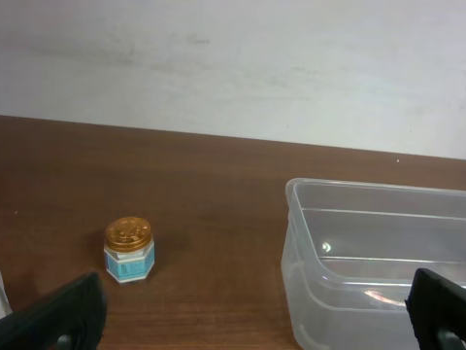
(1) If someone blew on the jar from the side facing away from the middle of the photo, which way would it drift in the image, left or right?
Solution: right
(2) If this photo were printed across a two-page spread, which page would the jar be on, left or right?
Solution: left
